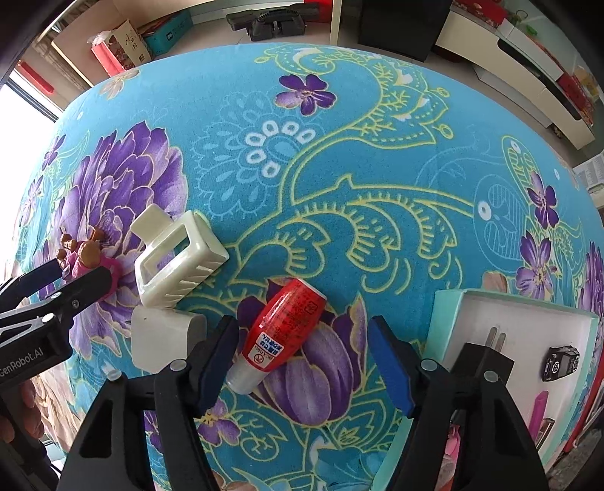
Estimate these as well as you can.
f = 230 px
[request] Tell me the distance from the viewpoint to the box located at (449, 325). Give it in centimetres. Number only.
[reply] 9.7
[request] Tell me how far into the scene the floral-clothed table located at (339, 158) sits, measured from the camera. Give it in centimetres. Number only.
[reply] 13.2
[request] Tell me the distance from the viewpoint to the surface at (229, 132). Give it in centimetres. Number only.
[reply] 13.7
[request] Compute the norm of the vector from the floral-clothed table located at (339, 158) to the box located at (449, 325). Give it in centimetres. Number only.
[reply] 11.4
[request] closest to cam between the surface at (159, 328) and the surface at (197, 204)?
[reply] surface at (159, 328)
